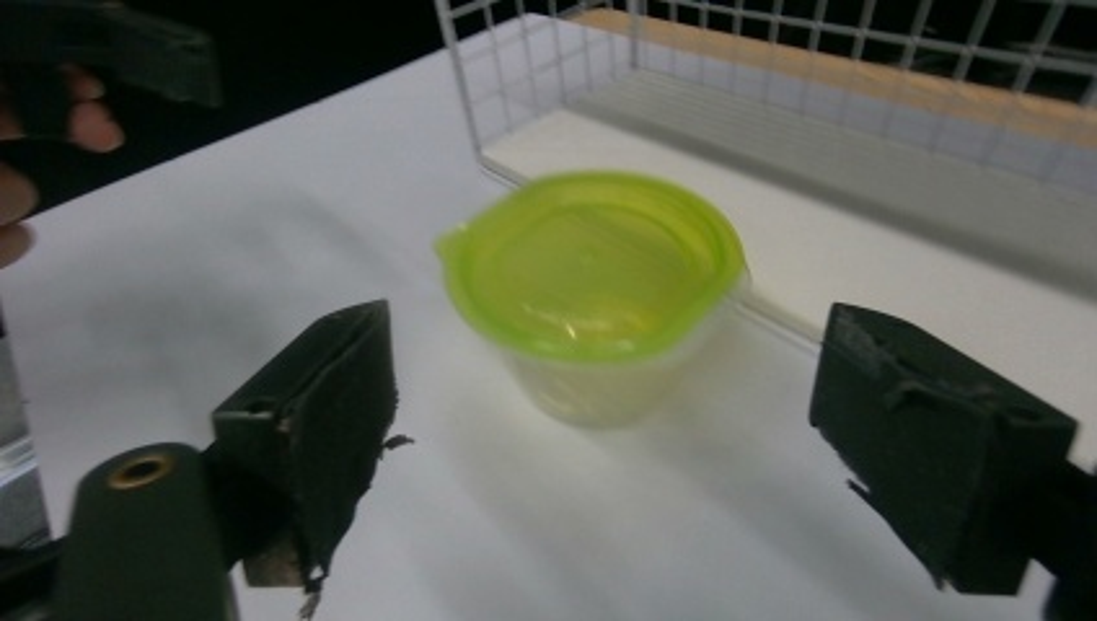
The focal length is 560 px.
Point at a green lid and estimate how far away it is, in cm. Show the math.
Location: (591, 265)
Opposite edges: (445, 278), (742, 255)
Apparent size = sqrt((742 - 445)^2 + (278 - 255)^2) = 298 px
Physical size: about 10.4 cm
Distance from the camera = focal length * physical size / apparent size = 560 * 10.4 / 298 = 19.5 cm
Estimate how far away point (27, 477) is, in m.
0.240
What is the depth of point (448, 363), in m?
0.257
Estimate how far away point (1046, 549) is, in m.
0.063
